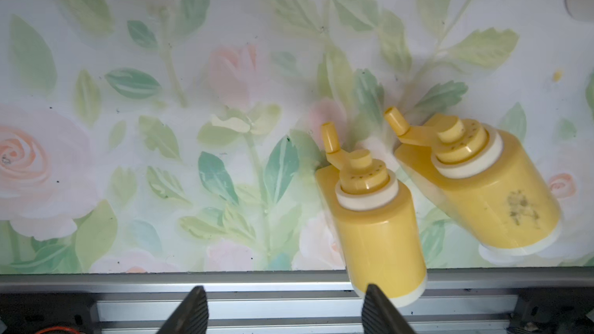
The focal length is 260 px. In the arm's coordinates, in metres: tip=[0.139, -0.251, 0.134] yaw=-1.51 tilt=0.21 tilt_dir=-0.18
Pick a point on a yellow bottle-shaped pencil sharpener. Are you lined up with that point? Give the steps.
Yellow bottle-shaped pencil sharpener: pixel (370, 202)
Spot straight below the gripper: (280, 176)
Offset right in the image ~ 0.047 m
Offset up in the image ~ 0.013 m (measured in the arm's xy plane; from this camera angle, the point appears below the landing spot)
Image right, in the arm's axes = (cos(yaw), sin(yaw)) = (cos(-1.51), sin(-1.51)) = (0.061, -0.998)
Image up, in the arm's axes = (-sin(yaw), cos(yaw)) = (0.998, 0.061)
Move = offset right * image right + offset up * image up = 0.047 * (0.061, -0.998) + 0.013 * (0.998, 0.061) = (0.016, -0.046) m
New position = tip + move = (0.139, -0.251) + (0.016, -0.046) = (0.155, -0.297) m
Distance to move = sqrt(0.016**2 + (-0.046)**2) = 0.049 m
Lined up (within 0.02 m)? 0.049 >= 0.02, so no
